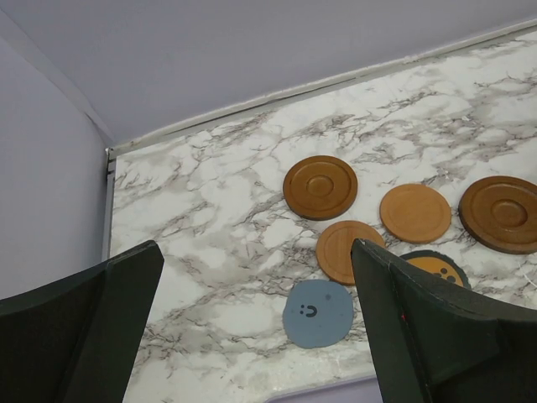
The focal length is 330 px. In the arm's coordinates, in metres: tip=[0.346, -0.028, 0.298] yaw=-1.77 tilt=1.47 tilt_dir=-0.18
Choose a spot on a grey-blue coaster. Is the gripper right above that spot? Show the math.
Grey-blue coaster: pixel (317, 313)
Spot straight below the gripper: (310, 354)
Error right in the image ≈ 0.012 m
Error up in the image ≈ 0.046 m
Image right, in the arm's axes = (cos(yaw), sin(yaw)) = (cos(-1.77), sin(-1.77)) = (-0.198, -0.980)
Image up, in the arm's axes = (-sin(yaw), cos(yaw)) = (0.980, -0.198)
Move = error right * image right + error up * image up = 0.012 * (-0.198, -0.980) + 0.046 * (0.980, -0.198) = (0.043, -0.021) m
Goal = tip + move = (0.346, -0.028) + (0.043, -0.021) = (0.389, -0.049) m
Length of the move = sqrt(0.043^2 + (-0.021)^2) = 0.048 m
Lined up (within 0.02 m)? 0.048 >= 0.02, so no
